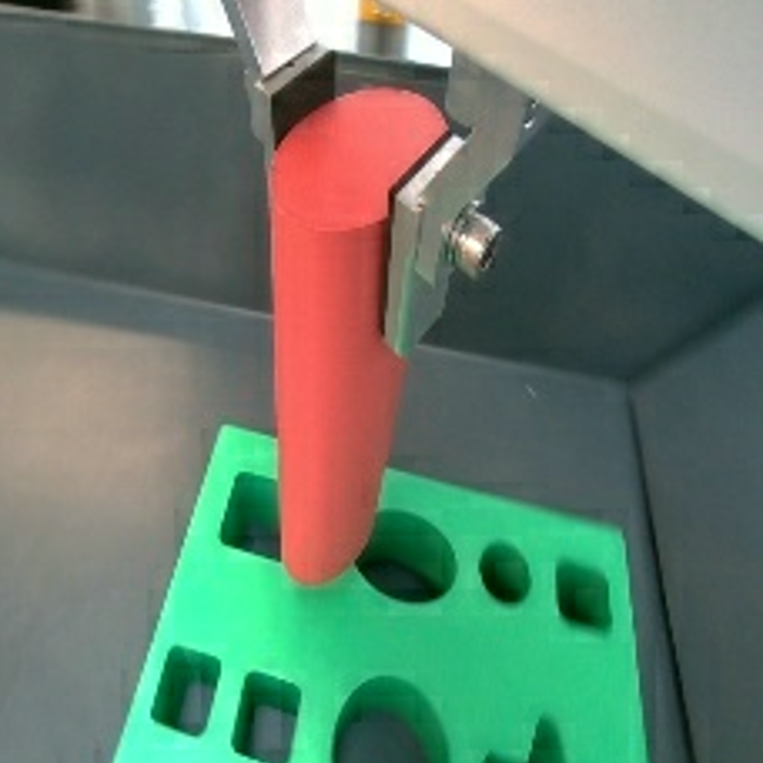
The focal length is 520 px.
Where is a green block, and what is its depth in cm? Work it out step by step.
Position in the image: (506, 644)
Endpoints: (162, 615), (630, 615)
Span in the image = 630 - 162 = 468 px
True span ~ 23.6 cm
Depth = focal length * true span / span in the image = 520 * 23.6 / 468 = 26.2 cm
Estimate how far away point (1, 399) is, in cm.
37.8
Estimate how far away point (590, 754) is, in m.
0.232
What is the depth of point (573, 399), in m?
0.388
